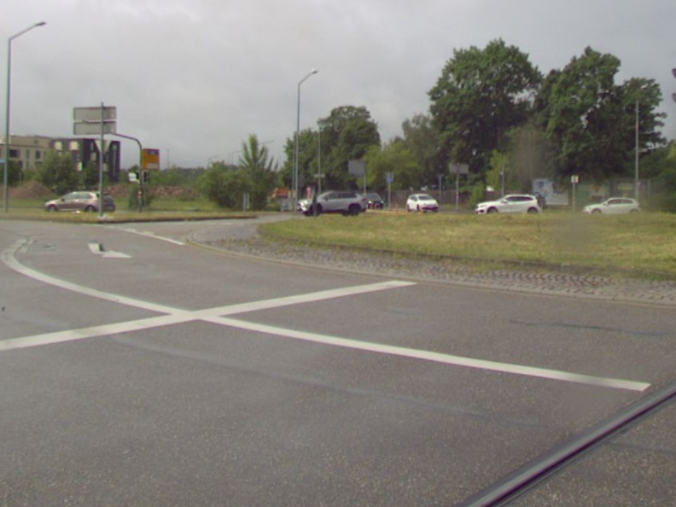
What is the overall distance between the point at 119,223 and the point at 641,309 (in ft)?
120

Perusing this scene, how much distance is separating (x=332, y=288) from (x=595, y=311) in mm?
4099

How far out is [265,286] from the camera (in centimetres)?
1311

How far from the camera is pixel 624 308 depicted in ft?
34.4

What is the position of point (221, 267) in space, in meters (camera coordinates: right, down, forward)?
(-2.27, 0.24, 16.82)

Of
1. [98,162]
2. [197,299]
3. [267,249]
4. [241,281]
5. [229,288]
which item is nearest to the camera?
[197,299]

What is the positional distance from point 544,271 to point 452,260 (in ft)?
6.87

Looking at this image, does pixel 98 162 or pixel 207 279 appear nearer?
pixel 207 279

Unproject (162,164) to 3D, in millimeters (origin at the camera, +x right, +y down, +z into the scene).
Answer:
(-12765, -6326, 62001)

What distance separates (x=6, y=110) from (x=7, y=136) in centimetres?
136

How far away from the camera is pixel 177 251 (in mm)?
21720

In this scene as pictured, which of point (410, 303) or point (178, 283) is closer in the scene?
point (410, 303)

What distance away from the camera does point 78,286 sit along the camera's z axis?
43.5ft

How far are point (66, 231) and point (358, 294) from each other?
27575mm

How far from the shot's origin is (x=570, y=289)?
1196 centimetres

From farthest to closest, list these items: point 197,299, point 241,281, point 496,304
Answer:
point 241,281 → point 197,299 → point 496,304

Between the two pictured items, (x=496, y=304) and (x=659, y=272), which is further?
(x=659, y=272)

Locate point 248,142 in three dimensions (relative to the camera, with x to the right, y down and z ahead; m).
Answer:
(-7.44, -8.98, 70.83)

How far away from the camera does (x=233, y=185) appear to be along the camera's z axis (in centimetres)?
6937

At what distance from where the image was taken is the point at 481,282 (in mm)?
13153

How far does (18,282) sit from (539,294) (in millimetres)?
8192

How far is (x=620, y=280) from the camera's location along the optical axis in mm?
12544

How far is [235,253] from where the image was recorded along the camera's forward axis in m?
19.4
